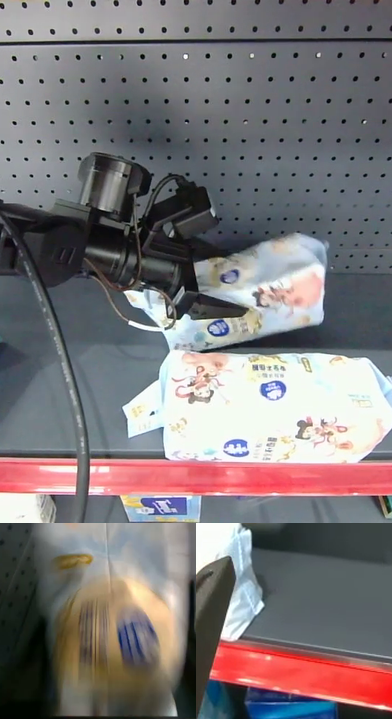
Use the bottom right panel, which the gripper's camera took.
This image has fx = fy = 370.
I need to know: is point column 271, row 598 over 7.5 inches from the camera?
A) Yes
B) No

A

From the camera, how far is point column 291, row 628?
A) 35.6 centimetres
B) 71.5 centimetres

A

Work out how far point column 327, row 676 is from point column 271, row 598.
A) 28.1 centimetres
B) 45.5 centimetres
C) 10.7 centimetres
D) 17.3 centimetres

C

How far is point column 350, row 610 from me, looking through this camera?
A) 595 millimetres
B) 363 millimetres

B

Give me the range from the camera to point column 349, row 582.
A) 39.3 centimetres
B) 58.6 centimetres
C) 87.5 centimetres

A

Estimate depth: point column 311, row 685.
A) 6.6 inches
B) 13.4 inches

B

